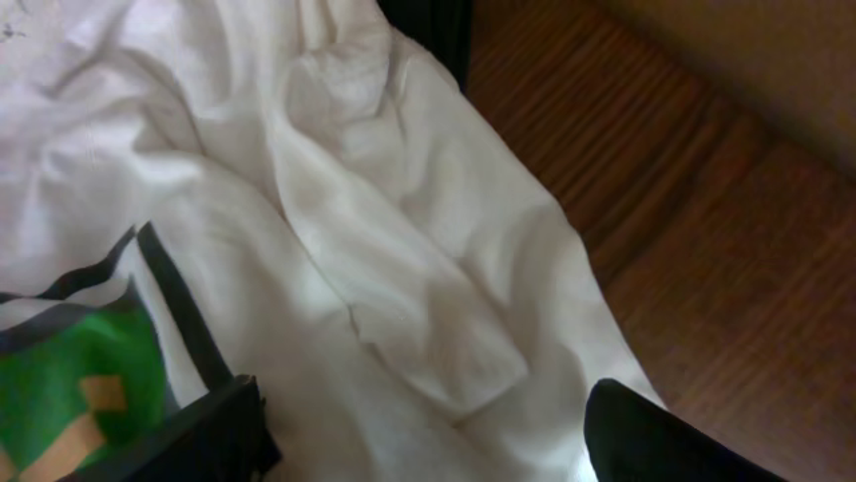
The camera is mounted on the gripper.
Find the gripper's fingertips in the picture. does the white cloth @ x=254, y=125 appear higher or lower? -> higher
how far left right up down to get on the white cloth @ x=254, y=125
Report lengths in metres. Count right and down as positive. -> (-0.05, -0.05)
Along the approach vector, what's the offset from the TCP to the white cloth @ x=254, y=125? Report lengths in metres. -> 0.05
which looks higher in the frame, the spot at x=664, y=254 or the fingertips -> the spot at x=664, y=254
